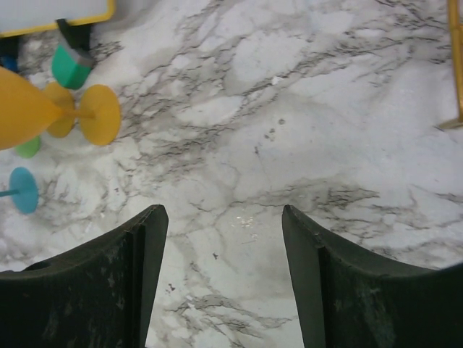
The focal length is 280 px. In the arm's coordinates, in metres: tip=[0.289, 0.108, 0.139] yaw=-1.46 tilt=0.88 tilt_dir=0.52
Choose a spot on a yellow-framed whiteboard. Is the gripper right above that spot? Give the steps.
Yellow-framed whiteboard: at (23, 17)
Where the gripper would land: (287, 186)
Error right in the picture ≈ -0.302 m
Error up in the picture ≈ 0.194 m
Picture right, in the arm's axes = (cos(yaw), sin(yaw)) = (cos(-1.46), sin(-1.46)) = (0.111, -0.994)
Picture up, in the arm's axes = (-sin(yaw), cos(yaw)) = (0.994, 0.111)
Move = error right · picture right + error up · picture up = -0.302 · (0.111, -0.994) + 0.194 · (0.994, 0.111) = (0.159, 0.322) m
Goal = tip + move = (0.289, 0.108) + (0.159, 0.322) = (0.448, 0.430) m
Distance to move = √(0.159² + 0.322²) = 0.359 m
Lined up (within 0.02 m)? 0.359 ≥ 0.02, so no
